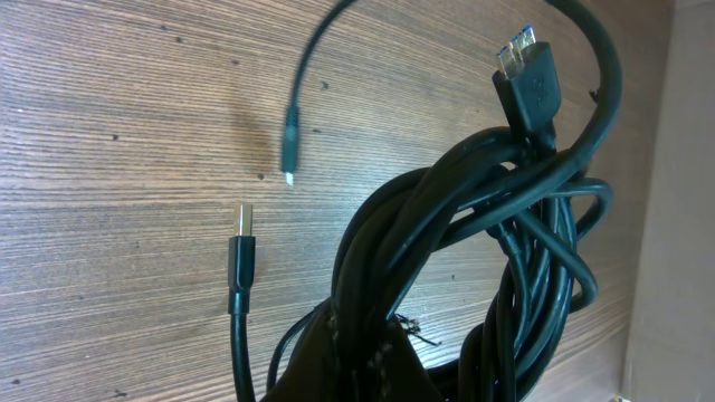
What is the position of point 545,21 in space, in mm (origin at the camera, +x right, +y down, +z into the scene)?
(228, -220, 437)

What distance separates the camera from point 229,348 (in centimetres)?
25.9

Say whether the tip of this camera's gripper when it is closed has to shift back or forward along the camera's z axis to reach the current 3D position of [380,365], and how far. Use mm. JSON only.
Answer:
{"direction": "back", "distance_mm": 27}

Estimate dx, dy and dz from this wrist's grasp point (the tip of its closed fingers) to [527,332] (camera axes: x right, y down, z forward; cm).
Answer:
(6.2, 1.3, 3.3)

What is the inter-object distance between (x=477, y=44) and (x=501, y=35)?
0.043 m

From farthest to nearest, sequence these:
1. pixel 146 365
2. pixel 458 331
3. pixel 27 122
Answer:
1. pixel 458 331
2. pixel 146 365
3. pixel 27 122

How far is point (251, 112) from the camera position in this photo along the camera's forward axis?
250 millimetres

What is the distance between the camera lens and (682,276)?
0.659m

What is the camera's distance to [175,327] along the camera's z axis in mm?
237

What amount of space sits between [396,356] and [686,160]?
835 mm

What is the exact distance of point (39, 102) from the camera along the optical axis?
0.187m

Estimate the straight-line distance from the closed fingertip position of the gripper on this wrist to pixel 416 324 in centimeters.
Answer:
27.1

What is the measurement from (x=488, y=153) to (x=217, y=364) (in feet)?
0.805

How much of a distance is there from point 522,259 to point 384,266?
0.222 feet

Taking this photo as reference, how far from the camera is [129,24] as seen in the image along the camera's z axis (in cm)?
20.5

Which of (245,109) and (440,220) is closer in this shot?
(440,220)

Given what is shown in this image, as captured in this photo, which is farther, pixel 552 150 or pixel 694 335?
pixel 694 335

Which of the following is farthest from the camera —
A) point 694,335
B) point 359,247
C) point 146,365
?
point 694,335

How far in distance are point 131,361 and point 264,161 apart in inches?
6.03

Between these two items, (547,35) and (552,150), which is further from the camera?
(547,35)

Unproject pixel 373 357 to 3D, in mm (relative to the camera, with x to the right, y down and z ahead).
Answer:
(3, 35, 81)

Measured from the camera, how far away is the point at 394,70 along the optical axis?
1.038 feet

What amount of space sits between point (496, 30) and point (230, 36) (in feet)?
0.942

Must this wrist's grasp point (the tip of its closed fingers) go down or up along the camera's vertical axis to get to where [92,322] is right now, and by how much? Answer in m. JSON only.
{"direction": "down", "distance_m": 0.037}

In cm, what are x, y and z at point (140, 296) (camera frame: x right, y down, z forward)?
(-13.6, 5.9, 22.3)

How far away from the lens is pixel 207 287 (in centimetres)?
24.6

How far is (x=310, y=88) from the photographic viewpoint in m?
0.273
